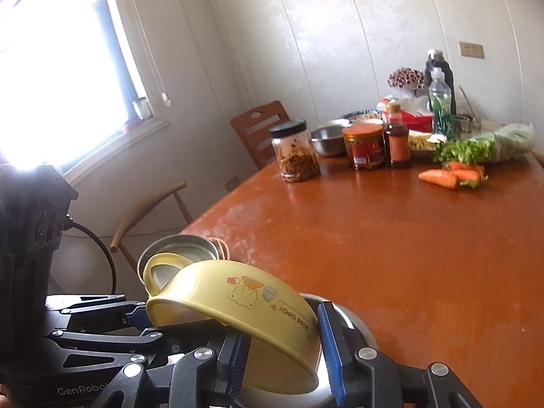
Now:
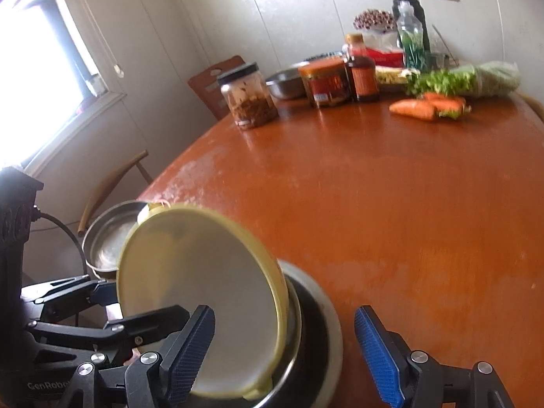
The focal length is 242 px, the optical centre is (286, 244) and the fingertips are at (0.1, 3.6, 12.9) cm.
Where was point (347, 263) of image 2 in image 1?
[380, 310]
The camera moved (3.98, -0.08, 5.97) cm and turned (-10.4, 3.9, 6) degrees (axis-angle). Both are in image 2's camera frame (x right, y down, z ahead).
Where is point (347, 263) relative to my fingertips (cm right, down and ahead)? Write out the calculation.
In image 1: (380, 310)
Lens distortion: too large to triangulate
Depth by eye: about 20.9 cm
Right of the camera = (x - centre x) * depth / focal length = (347 - 286) * 20.9 / 242 = 5.3 cm
Down from the camera = (y - centre y) * depth / focal length = (263 - 244) * 20.9 / 242 = 1.6 cm
Offset = (right, down, depth) - fingertips = (5.3, 1.6, 20.9) - (0.1, 3.6, 12.9) = (5.2, -2.0, 8.0) cm
Between the fingers? no
